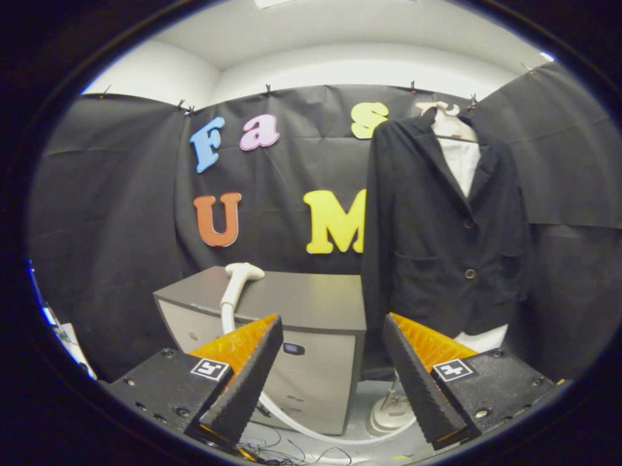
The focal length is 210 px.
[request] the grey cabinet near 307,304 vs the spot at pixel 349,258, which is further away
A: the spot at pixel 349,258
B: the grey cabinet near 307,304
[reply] A
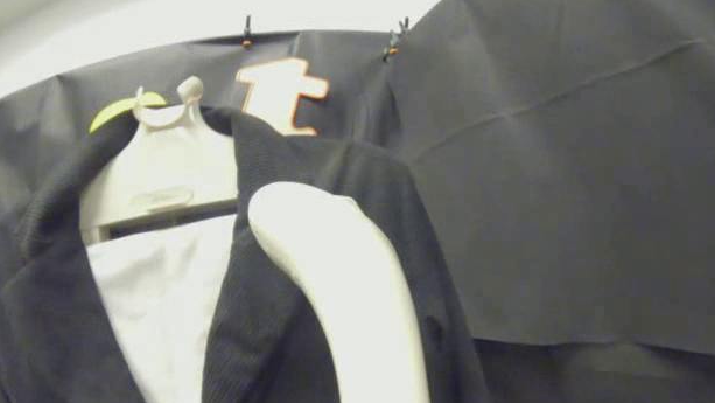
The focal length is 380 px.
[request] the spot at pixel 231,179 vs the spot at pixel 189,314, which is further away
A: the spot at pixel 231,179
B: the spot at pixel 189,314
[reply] A
